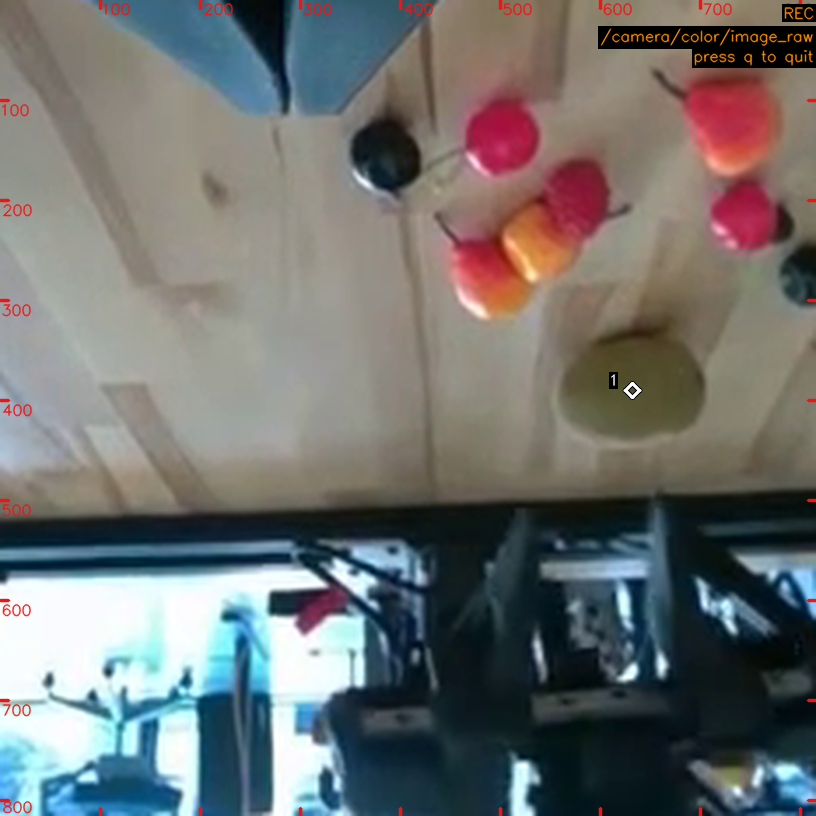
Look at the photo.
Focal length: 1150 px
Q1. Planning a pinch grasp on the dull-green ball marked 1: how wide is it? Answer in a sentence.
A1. A gripper closing on the dull-green ball marked 1 needs an opening of about 6.7 centimeters.

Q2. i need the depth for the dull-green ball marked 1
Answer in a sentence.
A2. The dull-green ball marked 1 appears at a camera distance of 51.9 centimeters.

